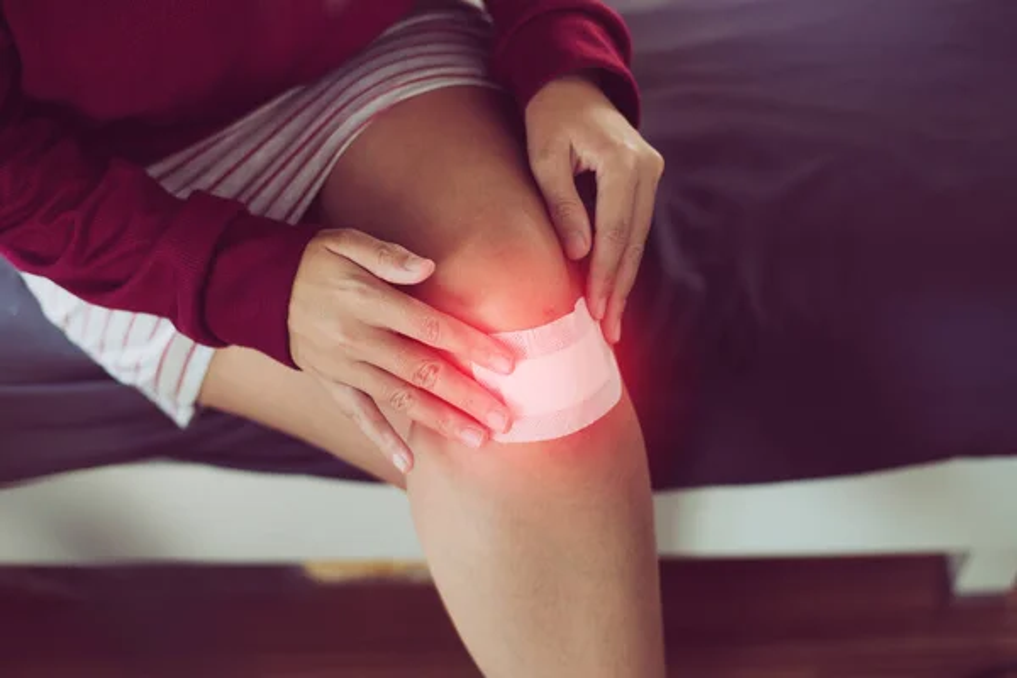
width of the adhesive knee tape at pixel (556, 378) in mm? Leave out the unit.
77
Depth of the adhesive knee tape at pixel (556, 378) from the viewer in mm? Leave out the unit.
904
